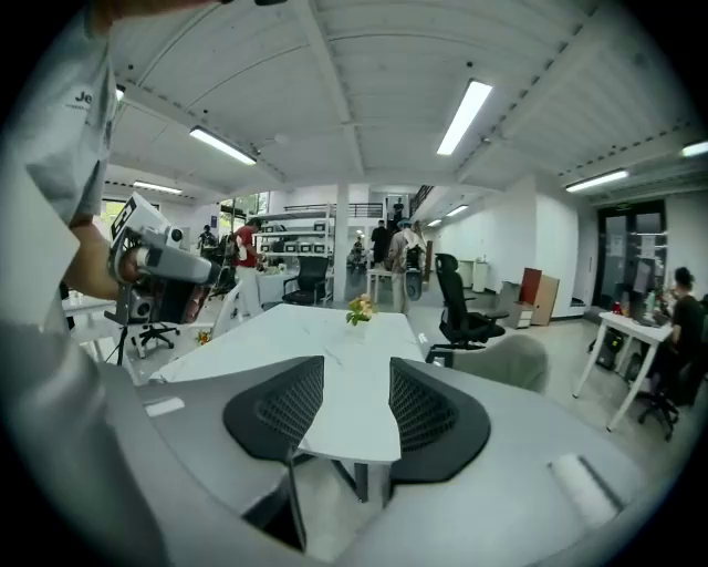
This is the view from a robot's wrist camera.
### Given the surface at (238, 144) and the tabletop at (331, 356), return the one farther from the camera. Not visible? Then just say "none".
It would be the surface at (238, 144).

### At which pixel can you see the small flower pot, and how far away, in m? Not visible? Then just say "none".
(358, 312), 0.57m

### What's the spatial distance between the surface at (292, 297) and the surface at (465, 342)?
~2.18m

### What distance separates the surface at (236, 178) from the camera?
Close to 3.40m.

